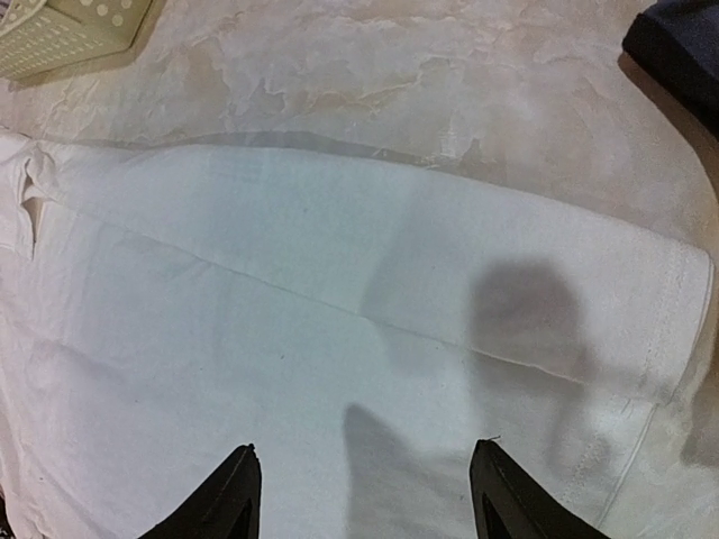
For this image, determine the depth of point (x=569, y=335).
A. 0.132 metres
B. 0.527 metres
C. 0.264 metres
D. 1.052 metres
A
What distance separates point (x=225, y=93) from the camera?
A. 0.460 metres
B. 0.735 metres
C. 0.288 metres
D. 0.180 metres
D
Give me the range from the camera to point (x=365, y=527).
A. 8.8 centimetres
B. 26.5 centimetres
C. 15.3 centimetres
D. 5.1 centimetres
C
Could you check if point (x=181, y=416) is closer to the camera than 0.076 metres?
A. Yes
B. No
B
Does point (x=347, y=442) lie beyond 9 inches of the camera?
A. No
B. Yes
A
